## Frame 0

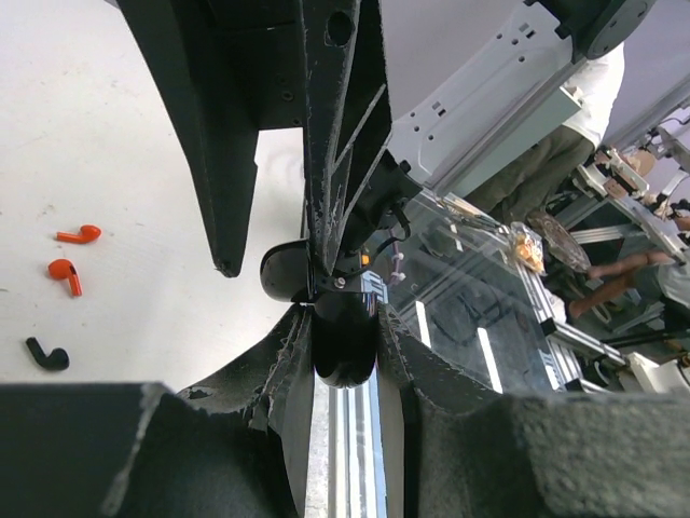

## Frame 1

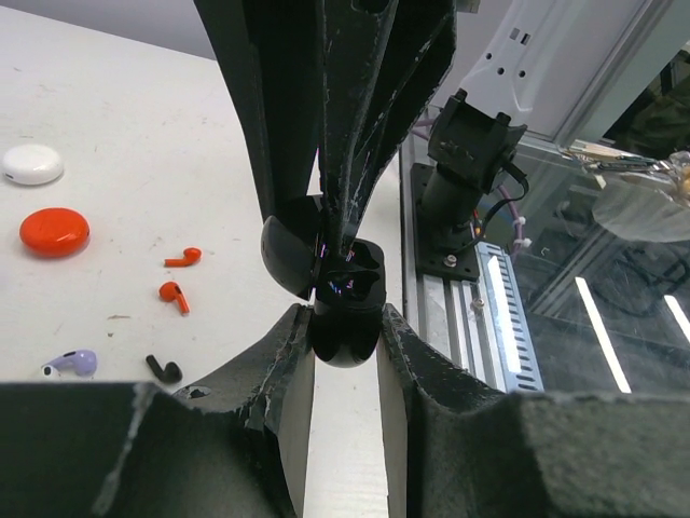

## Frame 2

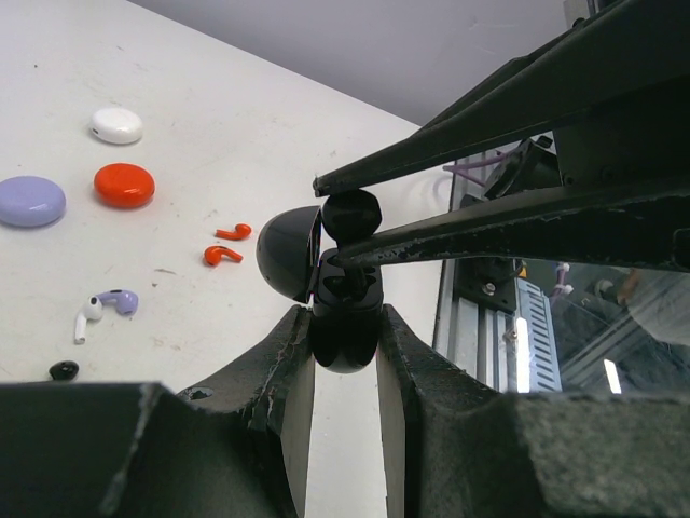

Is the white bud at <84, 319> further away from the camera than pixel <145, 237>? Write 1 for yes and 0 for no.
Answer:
0
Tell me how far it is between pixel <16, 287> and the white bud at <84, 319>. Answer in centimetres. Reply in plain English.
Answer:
roughly 5.6 cm
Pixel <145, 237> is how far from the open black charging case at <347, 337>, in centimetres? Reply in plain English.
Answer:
My estimate is 29.9 cm.
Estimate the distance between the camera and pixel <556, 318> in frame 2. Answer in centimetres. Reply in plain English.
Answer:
The camera is 46.8 cm from pixel <556, 318> in frame 2.
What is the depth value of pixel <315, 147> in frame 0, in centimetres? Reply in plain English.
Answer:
13.7 cm, roughly.
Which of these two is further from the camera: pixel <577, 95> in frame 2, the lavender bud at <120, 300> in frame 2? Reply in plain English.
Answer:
The lavender bud at <120, 300> in frame 2.
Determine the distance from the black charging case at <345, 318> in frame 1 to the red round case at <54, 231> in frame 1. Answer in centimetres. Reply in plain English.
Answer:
It comes to 33.7 cm.
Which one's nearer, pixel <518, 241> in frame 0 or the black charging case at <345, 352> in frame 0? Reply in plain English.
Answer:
The black charging case at <345, 352> in frame 0 is closer to the camera.
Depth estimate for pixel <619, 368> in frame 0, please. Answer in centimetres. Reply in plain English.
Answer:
84.5 cm from the camera.
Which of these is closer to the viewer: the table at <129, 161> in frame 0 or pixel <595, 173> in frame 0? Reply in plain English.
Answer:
The table at <129, 161> in frame 0, it seems.
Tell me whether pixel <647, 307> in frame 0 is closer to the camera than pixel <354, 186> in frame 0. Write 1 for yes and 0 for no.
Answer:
0
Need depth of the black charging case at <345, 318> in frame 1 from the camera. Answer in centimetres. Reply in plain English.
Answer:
11.4 cm or so.
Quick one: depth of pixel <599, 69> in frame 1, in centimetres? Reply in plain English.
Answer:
I'd say 66.6 cm.
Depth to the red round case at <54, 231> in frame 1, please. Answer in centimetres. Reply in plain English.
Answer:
About 34.6 cm.
